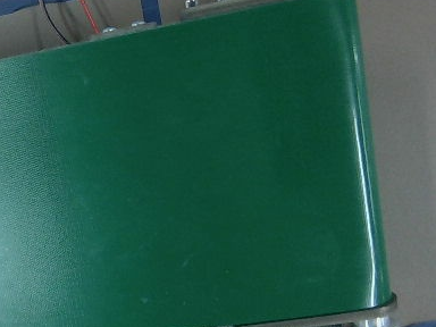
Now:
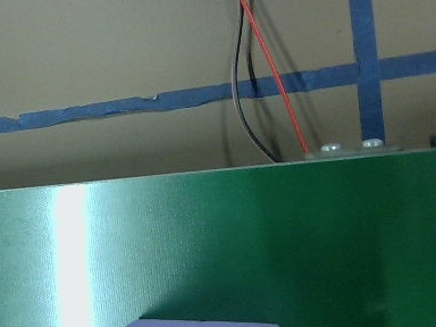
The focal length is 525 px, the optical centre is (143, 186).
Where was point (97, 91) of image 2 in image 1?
out of view
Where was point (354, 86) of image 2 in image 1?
out of view
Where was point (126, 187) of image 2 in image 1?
out of view
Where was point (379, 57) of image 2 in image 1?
out of view
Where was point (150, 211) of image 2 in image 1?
out of view
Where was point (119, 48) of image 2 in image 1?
out of view
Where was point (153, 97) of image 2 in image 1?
out of view
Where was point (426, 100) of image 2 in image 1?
out of view
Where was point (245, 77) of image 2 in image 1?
out of view
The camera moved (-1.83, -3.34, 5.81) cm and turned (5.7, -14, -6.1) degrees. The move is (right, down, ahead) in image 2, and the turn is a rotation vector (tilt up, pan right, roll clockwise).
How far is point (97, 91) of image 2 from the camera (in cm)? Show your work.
Same point in image 1: out of view, so can't triangulate
Estimated depth ≈ 29.8 cm
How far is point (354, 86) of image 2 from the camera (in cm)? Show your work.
Same point in image 1: out of view, so can't triangulate
Estimated depth ≈ 24.9 cm
